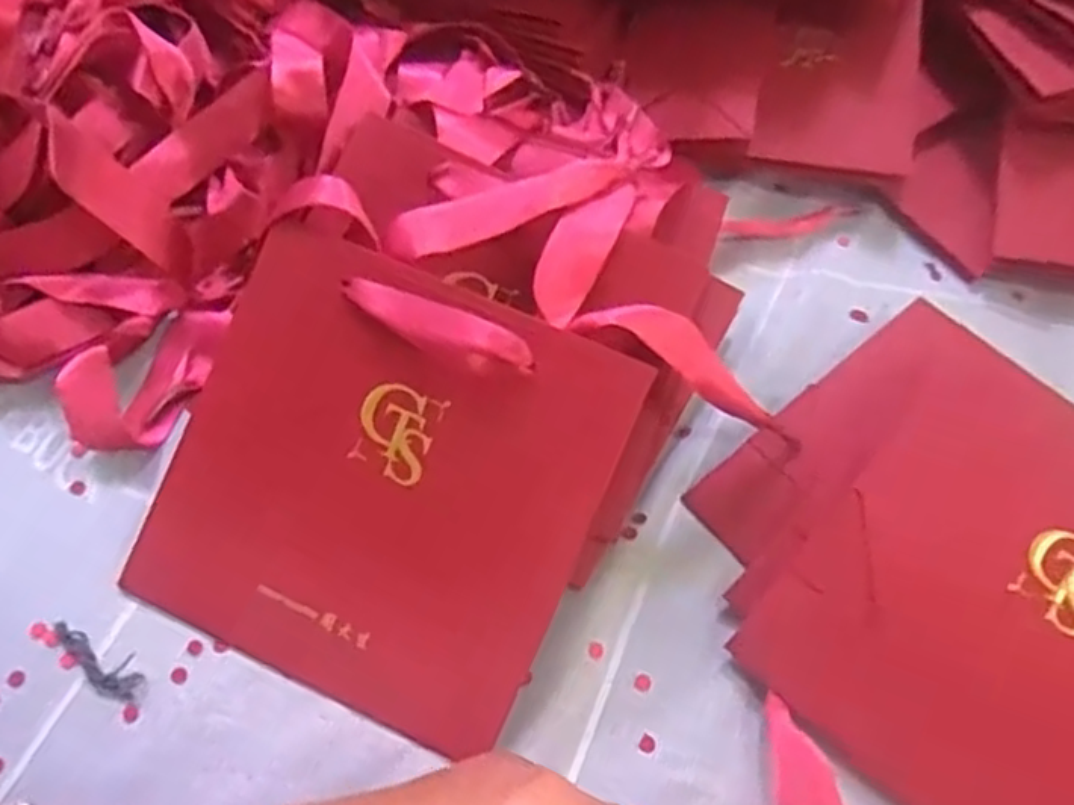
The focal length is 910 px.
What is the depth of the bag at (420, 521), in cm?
29.8
